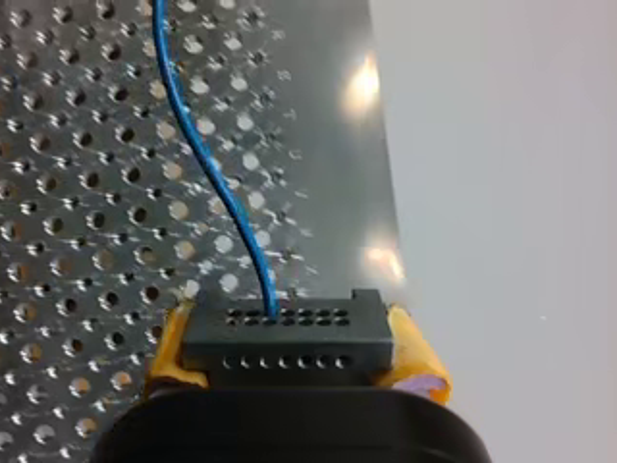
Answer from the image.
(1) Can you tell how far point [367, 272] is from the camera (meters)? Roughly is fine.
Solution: approx. 0.30 m
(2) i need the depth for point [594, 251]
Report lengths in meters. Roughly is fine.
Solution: approx. 0.33 m
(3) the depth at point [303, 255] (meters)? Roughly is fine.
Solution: approx. 0.30 m
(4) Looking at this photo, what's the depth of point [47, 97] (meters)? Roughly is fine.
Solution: approx. 0.28 m
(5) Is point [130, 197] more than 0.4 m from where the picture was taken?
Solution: no
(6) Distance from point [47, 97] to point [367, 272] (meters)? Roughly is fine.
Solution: approx. 0.18 m
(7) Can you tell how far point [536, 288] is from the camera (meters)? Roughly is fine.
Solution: approx. 0.32 m
